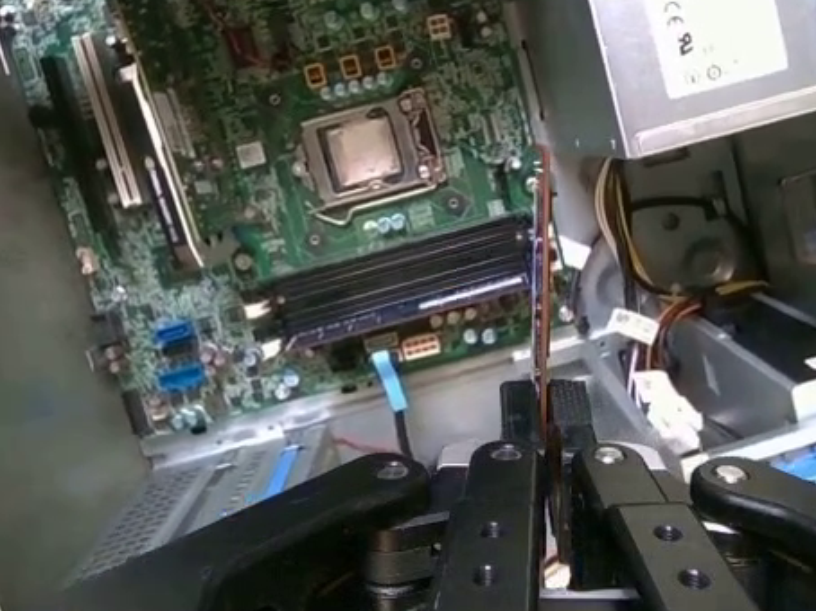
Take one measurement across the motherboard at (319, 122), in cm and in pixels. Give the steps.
True size ≈ 24.6 cm
Endpoints: (56, 192), (519, 70)
Apparent size = sqrt((519 - 56)^2 + (192 - 70)^2) = 479 px
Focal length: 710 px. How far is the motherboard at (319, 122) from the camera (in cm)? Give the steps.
Depth = focal length * true size / apparent size = 710 * 24.6 / 479 = 36.5 cm
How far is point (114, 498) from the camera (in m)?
0.342
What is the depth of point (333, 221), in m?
0.369
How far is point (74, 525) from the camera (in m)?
0.308
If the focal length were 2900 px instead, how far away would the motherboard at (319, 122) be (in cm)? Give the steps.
Depth = focal length * true size / apparent size = 2900 * 24.6 / 479 = 148.9 cm
